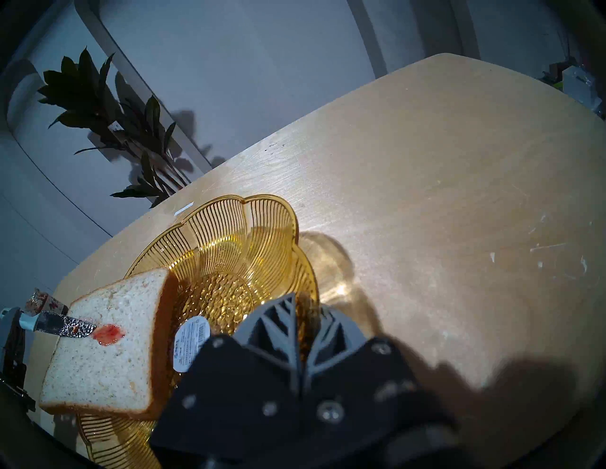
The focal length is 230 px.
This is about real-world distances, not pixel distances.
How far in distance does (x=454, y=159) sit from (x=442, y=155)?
1.2cm

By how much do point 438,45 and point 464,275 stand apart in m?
2.01

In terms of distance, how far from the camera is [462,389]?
0.09m

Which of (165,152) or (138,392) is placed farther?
(165,152)

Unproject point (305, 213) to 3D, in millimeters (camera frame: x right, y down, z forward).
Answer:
(5, -20, 222)

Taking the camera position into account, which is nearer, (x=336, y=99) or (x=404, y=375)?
(x=404, y=375)

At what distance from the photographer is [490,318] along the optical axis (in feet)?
0.33

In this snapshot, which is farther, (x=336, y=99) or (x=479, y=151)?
(x=336, y=99)

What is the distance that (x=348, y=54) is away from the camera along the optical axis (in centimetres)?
121.1

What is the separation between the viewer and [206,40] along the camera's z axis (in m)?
1.21

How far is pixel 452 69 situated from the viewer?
27.8 centimetres

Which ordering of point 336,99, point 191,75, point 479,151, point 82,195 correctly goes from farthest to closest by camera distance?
point 82,195, point 191,75, point 336,99, point 479,151

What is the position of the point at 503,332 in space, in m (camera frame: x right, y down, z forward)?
(0.098, 0.048, 0.093)

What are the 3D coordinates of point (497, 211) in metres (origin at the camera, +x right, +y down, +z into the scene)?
(0.127, -0.015, 0.132)

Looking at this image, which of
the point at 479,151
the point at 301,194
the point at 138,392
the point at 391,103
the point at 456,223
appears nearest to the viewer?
the point at 138,392

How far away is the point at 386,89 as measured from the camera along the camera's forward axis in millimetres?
323

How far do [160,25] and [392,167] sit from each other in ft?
5.79

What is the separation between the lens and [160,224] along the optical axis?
39.2cm

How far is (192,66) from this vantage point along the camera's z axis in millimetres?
1292

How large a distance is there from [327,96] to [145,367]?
157.9 cm

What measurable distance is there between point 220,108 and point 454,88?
1.60 m

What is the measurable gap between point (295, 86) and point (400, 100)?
126.2 centimetres

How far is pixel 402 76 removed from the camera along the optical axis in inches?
13.03
